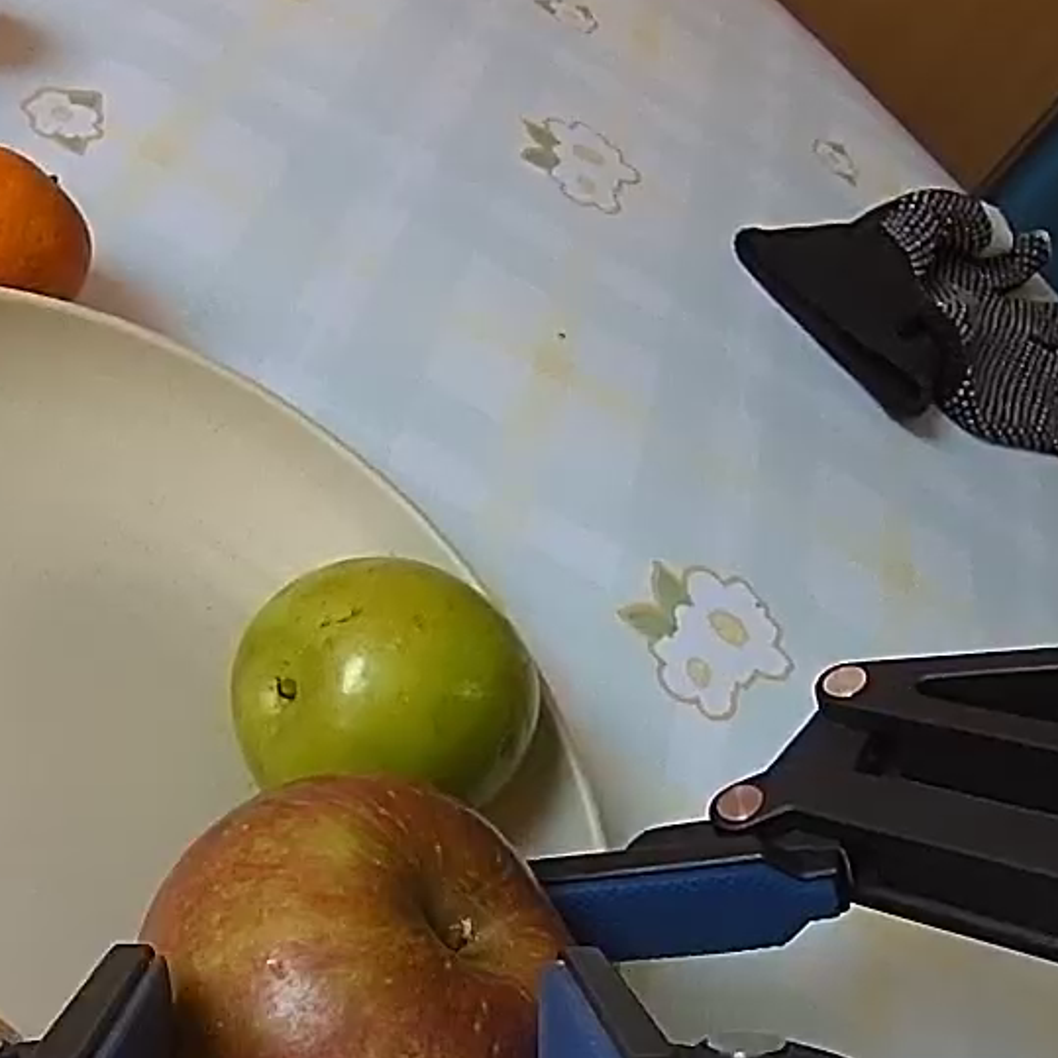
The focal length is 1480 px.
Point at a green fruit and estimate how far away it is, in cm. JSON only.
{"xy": [371, 666], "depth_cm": 21.8}
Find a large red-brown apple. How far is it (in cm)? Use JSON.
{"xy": [360, 941], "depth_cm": 16.1}
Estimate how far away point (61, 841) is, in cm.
22.5
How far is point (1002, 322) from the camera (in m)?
0.456
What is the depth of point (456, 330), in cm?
34.7
